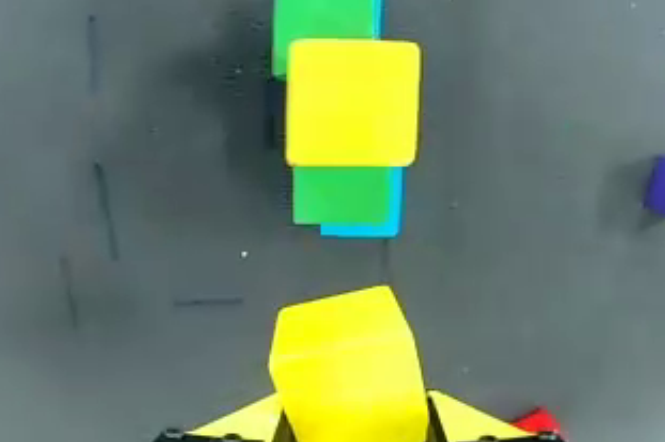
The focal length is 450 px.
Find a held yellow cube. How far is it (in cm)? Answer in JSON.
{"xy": [349, 379], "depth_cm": 9.0}
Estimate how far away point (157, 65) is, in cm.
17.5
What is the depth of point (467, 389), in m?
0.234
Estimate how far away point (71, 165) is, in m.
0.182
